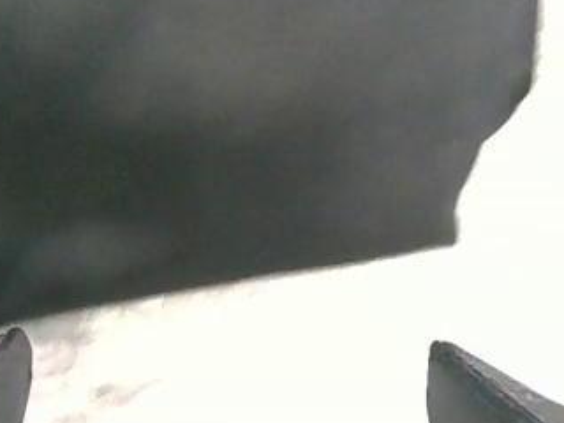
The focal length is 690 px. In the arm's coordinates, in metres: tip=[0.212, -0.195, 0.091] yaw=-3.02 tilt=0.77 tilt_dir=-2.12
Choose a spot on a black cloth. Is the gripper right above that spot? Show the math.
Black cloth: at (18, 81)
Where the gripper would land: (105, 261)
Gap right in the picture ≈ -0.023 m
Gap up in the picture ≈ 0.054 m
Picture right, in the arm's axes = (cos(yaw), sin(yaw)) = (cos(-3.02), sin(-3.02)) = (-0.993, -0.121)
Picture up, in the arm's axes = (-sin(yaw), cos(yaw)) = (0.121, -0.993)
Move = gap right × picture right + gap up × picture up = -0.023 × (-0.993, -0.121) + 0.054 × (0.121, -0.993) = (0.029, -0.051) m
Target = tip + move = (0.212, -0.195) + (0.029, -0.051) = (0.241, -0.246) m
Length of the move = √(0.029² + (-0.051)²) = 0.059 m
Lined up (within 0.02 m)? 0.059 ≥ 0.02, so no
